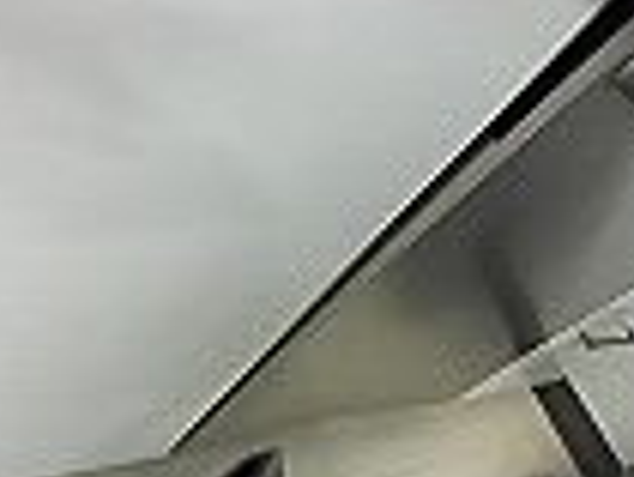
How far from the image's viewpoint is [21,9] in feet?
0.740

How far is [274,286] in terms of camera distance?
468mm

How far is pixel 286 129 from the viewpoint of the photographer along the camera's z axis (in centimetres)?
31.8

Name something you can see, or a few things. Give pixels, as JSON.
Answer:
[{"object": "dishwasher", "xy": [564, 214]}]

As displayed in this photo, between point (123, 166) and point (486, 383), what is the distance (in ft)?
3.166

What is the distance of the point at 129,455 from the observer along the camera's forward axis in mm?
705

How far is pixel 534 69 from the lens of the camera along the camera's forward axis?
337 mm

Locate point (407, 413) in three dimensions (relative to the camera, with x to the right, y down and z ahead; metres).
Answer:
(0.195, 0.375, 1.160)

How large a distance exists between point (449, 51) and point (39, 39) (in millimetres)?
202

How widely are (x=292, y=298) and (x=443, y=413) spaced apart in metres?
0.859

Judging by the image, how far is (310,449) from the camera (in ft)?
3.222

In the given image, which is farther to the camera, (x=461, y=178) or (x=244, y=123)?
(x=461, y=178)

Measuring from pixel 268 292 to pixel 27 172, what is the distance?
22.5 centimetres

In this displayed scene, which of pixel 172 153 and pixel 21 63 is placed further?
pixel 172 153

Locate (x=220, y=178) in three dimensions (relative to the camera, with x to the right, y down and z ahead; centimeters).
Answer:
(-5.7, -3.6, 33.6)

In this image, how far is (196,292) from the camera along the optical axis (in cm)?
43.8

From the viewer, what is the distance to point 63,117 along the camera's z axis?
271mm

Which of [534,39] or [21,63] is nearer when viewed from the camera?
[21,63]
